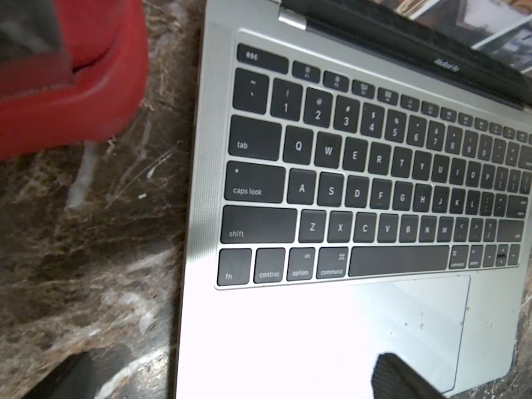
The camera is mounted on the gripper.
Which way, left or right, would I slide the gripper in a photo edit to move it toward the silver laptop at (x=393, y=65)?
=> right
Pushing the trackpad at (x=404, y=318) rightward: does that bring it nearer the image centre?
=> no
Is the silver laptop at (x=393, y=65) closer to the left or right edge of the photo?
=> right
